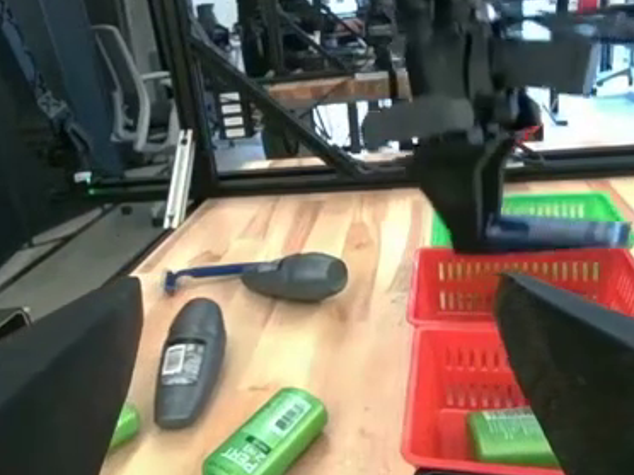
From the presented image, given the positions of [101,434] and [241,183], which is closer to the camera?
[101,434]

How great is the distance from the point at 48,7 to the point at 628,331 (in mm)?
3719

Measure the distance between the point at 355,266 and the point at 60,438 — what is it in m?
0.503

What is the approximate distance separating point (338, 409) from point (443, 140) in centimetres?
18.9

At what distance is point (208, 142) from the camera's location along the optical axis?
808mm

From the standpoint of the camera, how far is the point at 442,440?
1.115ft

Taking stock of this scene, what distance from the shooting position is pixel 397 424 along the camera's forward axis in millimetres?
362

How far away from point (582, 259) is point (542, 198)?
0.118 meters

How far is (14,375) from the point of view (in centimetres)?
6.6

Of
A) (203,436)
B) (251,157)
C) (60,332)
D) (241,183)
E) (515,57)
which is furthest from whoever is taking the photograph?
(251,157)

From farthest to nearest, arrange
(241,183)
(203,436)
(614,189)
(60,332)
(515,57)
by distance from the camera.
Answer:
1. (241,183)
2. (614,189)
3. (203,436)
4. (515,57)
5. (60,332)

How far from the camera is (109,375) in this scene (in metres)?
0.089

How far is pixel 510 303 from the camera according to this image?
11.7cm

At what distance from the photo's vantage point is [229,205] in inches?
31.05

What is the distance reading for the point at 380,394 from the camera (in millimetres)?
390

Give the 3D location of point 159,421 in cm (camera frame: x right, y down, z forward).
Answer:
(-10.5, 12.2, 36.7)

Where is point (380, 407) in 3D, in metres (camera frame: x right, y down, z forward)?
(0.042, 0.113, 0.378)

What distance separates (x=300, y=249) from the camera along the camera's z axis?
62.3 centimetres

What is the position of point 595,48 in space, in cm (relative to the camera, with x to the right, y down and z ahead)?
(15.8, -10.8, 32.2)

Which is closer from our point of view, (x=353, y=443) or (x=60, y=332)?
(x=60, y=332)

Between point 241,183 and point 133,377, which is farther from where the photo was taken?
point 241,183

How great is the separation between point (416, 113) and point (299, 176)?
52.8cm

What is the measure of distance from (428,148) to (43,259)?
2.898 metres
